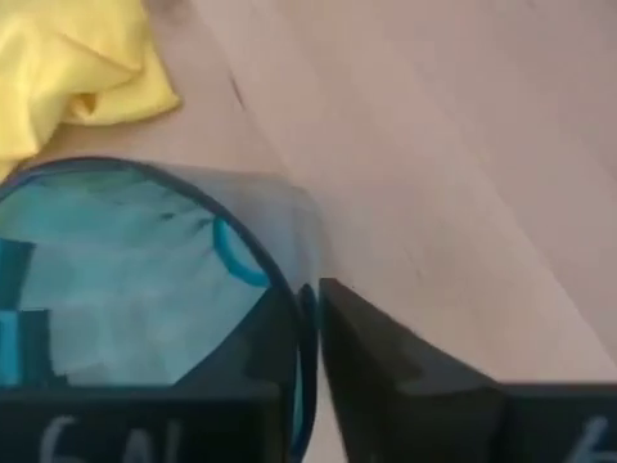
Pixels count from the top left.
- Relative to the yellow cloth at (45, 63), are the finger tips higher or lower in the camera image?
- Lower.
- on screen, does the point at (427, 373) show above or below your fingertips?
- Below.
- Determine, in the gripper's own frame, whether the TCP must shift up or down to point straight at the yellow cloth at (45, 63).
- Up.
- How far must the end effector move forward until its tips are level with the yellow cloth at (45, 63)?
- About 0.221 meters.
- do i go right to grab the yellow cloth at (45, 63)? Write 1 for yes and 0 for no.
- 0
